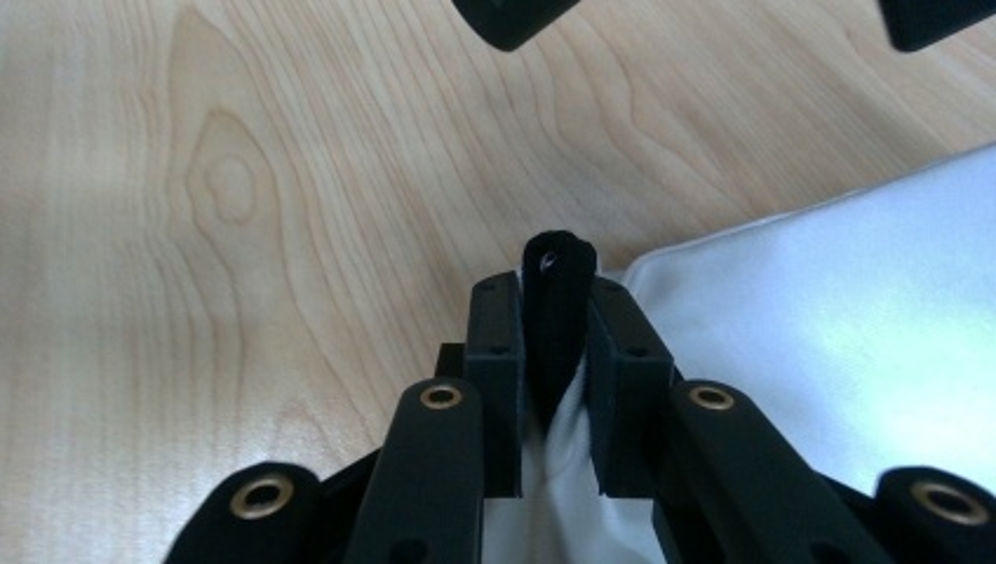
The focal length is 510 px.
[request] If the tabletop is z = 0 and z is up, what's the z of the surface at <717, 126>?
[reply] 0.0 cm
